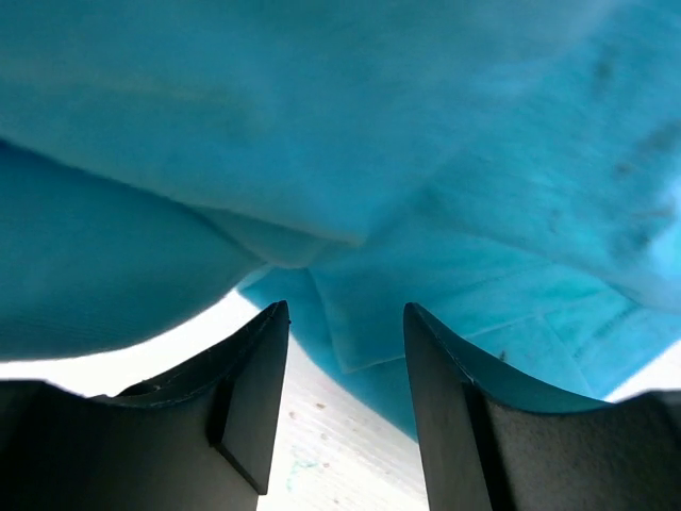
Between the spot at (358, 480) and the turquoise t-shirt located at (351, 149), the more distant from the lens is the spot at (358, 480).
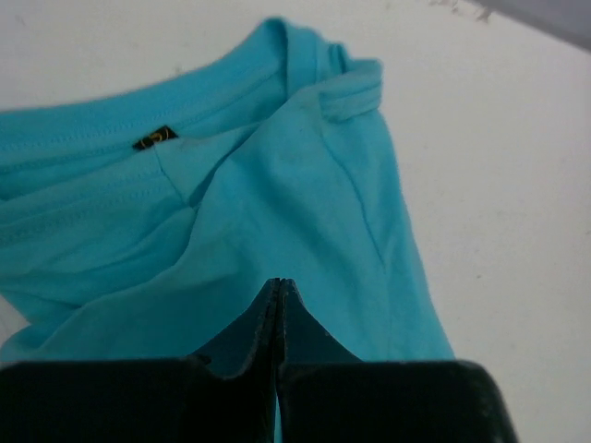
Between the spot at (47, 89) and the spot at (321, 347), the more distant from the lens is the spot at (47, 89).
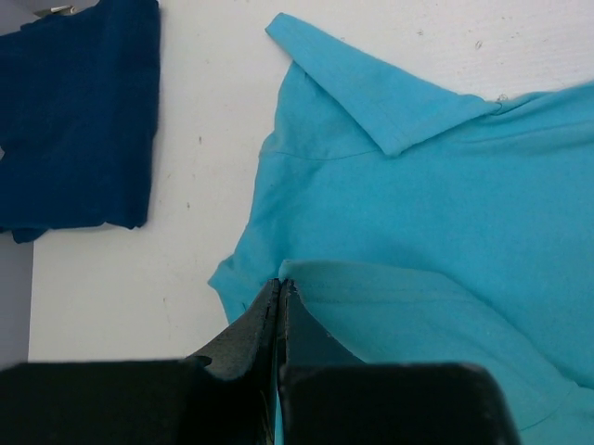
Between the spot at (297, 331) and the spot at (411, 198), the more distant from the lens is the spot at (411, 198).
